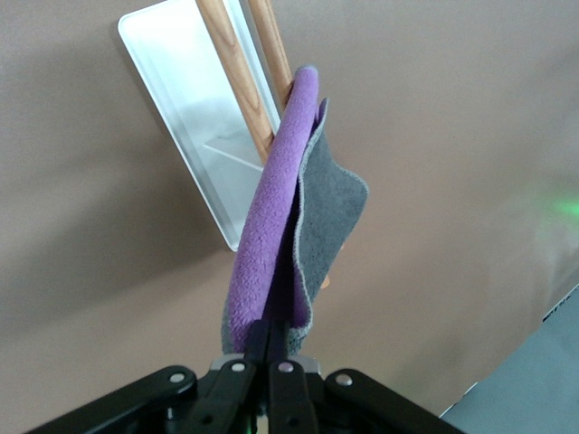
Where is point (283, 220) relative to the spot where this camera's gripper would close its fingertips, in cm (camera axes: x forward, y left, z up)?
(1.9, -0.6, 6.3)

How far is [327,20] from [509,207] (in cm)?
52.3

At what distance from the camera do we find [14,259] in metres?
0.29

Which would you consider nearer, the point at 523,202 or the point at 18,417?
the point at 18,417

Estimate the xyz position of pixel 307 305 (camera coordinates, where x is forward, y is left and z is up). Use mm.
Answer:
(175, -7, -42)

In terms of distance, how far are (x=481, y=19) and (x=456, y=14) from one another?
5.3 cm

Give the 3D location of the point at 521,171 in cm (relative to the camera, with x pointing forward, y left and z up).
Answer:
(65.0, -42.9, 9.3)

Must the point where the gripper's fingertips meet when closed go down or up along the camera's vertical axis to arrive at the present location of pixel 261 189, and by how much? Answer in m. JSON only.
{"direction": "up", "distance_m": 0.079}

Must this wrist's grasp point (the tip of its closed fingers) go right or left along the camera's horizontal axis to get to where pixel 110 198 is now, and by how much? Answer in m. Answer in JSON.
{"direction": "left", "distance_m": 0.153}

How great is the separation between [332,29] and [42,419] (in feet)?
1.63

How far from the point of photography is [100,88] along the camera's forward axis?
11.20 inches

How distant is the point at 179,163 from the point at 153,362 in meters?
0.22

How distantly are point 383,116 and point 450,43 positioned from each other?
0.14 m

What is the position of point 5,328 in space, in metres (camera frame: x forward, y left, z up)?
(0.305, 0.251, -0.094)

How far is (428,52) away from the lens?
1.466 ft

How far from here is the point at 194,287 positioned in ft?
1.26

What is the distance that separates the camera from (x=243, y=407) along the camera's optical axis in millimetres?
97

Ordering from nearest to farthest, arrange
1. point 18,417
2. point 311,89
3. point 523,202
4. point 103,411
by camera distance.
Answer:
point 103,411 < point 311,89 < point 18,417 < point 523,202

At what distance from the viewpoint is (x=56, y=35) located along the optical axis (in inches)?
10.25

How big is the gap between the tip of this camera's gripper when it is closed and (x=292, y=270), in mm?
43

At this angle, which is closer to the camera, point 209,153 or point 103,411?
point 103,411

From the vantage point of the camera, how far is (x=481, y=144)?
0.56 m

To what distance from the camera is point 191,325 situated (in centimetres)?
39.8

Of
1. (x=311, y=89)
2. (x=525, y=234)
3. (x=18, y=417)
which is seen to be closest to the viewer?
(x=311, y=89)

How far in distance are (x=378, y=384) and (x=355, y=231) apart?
1.243 ft

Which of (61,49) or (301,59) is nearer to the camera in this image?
(61,49)

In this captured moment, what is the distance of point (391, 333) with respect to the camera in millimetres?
603
